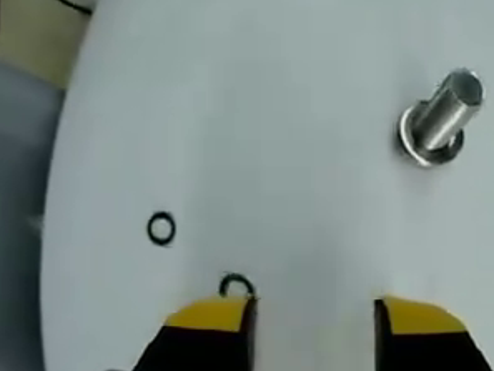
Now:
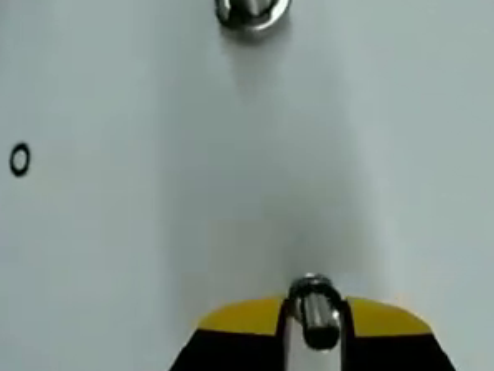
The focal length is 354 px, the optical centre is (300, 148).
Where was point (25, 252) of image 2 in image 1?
[158, 319]
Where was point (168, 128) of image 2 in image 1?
[340, 235]
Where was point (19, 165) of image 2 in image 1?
[159, 233]
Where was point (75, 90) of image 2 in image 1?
[237, 174]
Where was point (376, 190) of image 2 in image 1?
out of view
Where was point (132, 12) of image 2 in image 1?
[302, 106]
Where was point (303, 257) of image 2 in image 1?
hidden
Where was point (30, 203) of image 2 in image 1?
[172, 275]
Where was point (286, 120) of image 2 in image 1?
[441, 242]
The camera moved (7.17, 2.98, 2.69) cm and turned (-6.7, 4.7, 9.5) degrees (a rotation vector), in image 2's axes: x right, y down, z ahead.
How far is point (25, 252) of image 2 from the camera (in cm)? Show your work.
In image 1: (158, 319)
Lens distortion: too large to triangulate
Estimated depth: about 14.1 cm
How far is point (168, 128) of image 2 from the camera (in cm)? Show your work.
In image 1: (340, 235)
Lens distortion: too large to triangulate
Estimated depth: about 15.5 cm
